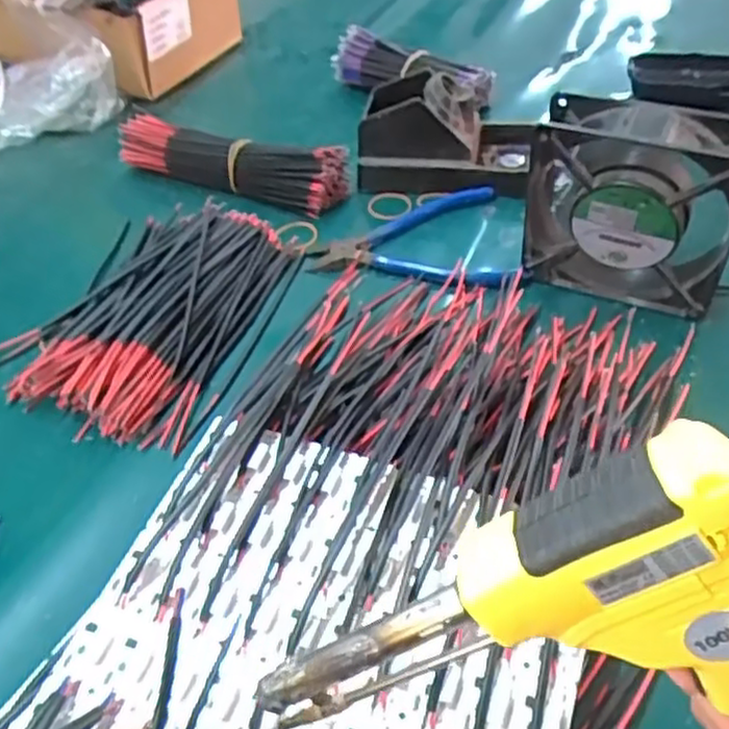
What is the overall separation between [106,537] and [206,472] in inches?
3.11

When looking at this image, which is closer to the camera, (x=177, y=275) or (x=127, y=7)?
(x=177, y=275)

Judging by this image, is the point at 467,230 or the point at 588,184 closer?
the point at 588,184

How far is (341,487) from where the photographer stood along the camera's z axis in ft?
1.126

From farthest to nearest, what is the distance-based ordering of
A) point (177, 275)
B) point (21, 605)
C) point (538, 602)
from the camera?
point (177, 275) → point (21, 605) → point (538, 602)

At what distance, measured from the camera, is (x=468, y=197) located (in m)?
0.561

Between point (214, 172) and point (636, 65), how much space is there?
374mm

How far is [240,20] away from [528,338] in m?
0.561

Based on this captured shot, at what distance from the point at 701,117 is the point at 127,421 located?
363 millimetres

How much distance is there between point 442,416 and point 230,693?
161 mm

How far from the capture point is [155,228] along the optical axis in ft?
1.875

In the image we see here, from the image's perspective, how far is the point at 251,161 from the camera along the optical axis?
0.578 meters

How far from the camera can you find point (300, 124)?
0.696 m

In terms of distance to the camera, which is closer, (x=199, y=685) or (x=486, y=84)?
(x=199, y=685)

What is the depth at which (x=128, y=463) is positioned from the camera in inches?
16.44

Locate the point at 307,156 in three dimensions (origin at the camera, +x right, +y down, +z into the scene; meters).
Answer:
(-0.043, -0.156, 0.555)

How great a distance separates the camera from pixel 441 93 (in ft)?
1.765

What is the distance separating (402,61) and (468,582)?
57.3 centimetres

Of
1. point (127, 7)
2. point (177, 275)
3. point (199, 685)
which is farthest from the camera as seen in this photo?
point (127, 7)

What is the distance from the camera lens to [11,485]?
1.360ft

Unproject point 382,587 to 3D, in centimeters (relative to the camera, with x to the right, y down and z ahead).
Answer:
(0.8, 9.3, 30.6)

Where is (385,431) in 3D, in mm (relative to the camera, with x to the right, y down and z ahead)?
(11, 34, 371)

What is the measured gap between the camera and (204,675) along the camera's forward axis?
0.956ft
